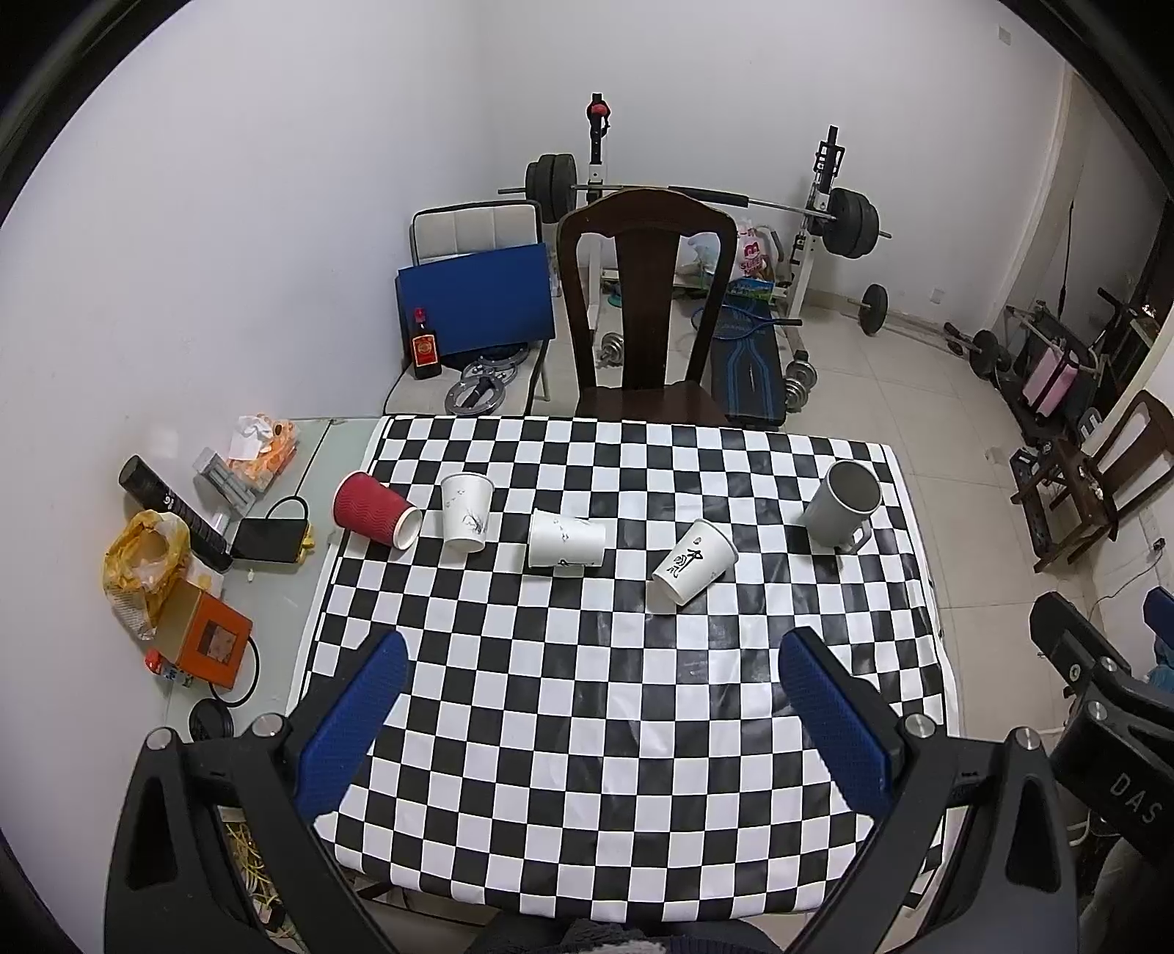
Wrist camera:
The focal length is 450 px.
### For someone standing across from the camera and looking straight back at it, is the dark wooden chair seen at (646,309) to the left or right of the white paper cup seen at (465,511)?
Left

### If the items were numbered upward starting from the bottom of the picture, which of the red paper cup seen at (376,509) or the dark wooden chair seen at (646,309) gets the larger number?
The dark wooden chair

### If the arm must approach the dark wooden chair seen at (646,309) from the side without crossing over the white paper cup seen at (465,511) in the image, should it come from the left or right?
Right

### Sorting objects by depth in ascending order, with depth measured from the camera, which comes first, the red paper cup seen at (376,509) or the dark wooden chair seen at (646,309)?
The red paper cup

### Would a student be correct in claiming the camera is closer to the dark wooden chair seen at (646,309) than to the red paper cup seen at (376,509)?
No

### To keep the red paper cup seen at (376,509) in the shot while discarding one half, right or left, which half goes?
Right

